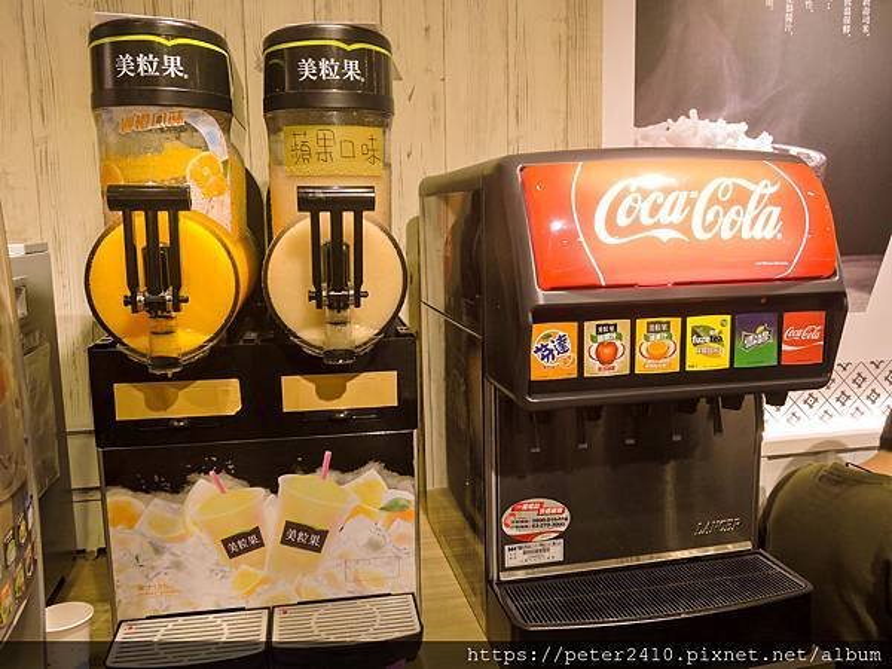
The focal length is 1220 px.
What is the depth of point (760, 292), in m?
1.807
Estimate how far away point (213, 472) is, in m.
1.836
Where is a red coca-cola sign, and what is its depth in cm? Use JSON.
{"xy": [678, 220], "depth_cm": 179.2}
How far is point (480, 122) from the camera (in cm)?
245.4
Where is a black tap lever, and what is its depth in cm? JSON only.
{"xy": [153, 249], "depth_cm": 166.3}
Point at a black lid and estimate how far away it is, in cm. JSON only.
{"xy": [158, 64], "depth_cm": 174.9}
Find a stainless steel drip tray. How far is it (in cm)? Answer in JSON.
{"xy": [648, 593], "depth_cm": 191.2}
